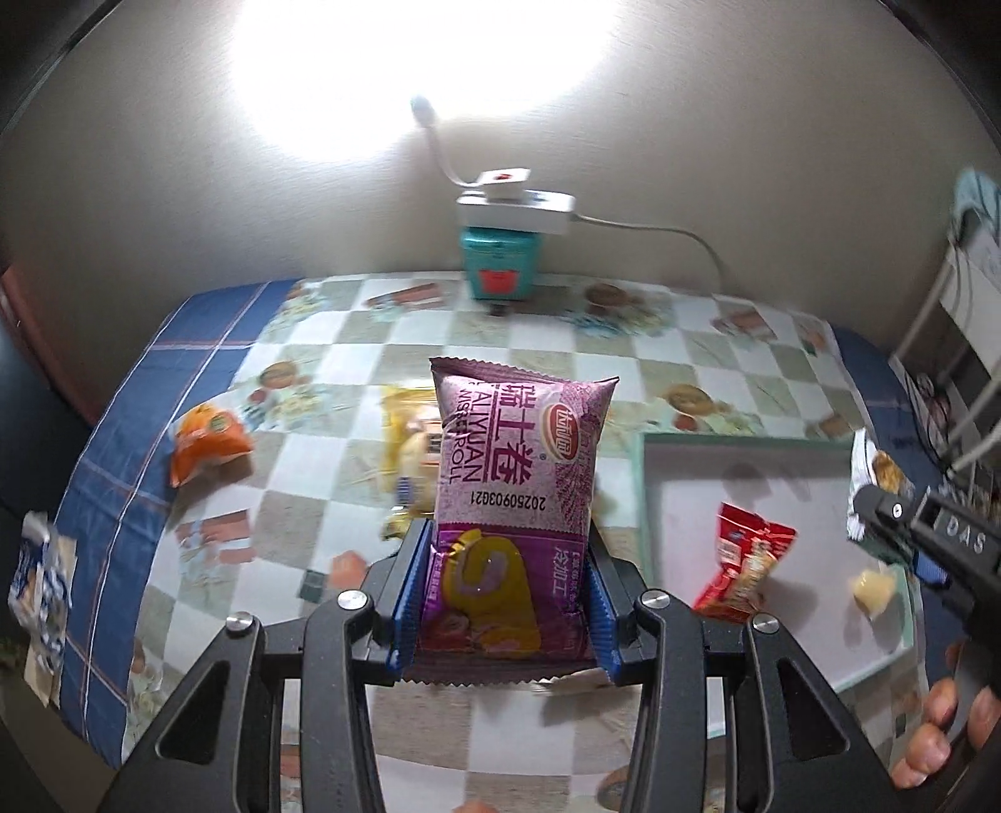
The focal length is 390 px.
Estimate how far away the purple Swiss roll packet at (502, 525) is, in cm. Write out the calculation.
Physical size ≈ 4.1 cm
Endpoints: (434, 519), (590, 534)
Size in the image = sqrt((590 - 434)^2 + (534 - 519)^2) = 157 px
Depth = focal length * physical size / size in the image = 390 * 4.1 / 157 = 10.2 cm
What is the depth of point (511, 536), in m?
0.090
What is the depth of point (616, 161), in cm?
34.4
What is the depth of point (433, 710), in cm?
19.8
